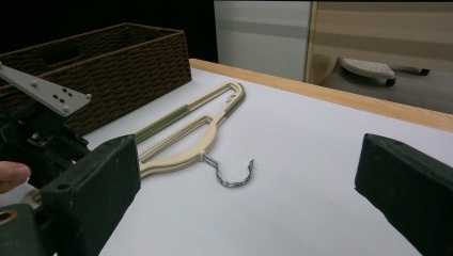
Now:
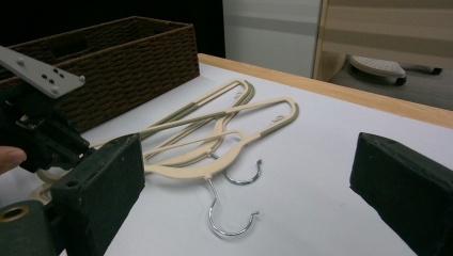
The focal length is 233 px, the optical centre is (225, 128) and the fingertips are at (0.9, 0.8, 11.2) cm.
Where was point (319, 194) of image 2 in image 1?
[311, 195]
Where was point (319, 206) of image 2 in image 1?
[311, 206]
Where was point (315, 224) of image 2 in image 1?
[307, 224]
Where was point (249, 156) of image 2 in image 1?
[241, 157]
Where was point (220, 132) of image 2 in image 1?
[213, 134]
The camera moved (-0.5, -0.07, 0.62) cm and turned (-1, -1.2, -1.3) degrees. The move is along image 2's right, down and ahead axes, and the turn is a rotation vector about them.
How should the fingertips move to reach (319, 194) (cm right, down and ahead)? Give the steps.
In image 1: (311, 195)
Lens distortion: small
With the camera's turn undone = (311, 195) rotated by (1, 1.2, 1.3) degrees = (315, 193)
Disparity in x = 315 − 319 = -4 px, too small to triangulate
Depth ≈ 27.0 cm
Right of the camera = (x − centre x) × depth ÷ focal length = (319 − 225) × 27.0 ÷ 233 = 10.9 cm
Down from the camera = (y − centre y) × depth ÷ focal length = (194 − 128) × 27.0 ÷ 233 = 7.6 cm
From the fingertips = (right, down, depth) − fingertips = (10.9, 7.6, 27.0) − (0.9, 0.8, 11.2) = (10.0, 6.8, 15.8) cm
Would the fingertips close on that exact spot? no
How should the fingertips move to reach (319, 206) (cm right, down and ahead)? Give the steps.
In image 1: (311, 206)
Lens distortion: small
With the camera's turn undone = (311, 206) rotated by (1, 1.2, 1.3) degrees = (314, 204)
Disparity in x = 314 − 319 = -5 px, too small to triangulate
Depth ≈ 25.7 cm
Right of the camera ≈ 10.5 cm
Down from the camera ≈ 8.7 cm
From the fingertips = (right, down, depth) − fingertips = (10.5, 8.7, 25.7) − (0.9, 0.8, 11.2) = (9.6, 7.9, 14.5) cm
Would the fingertips close on that exact spot? no
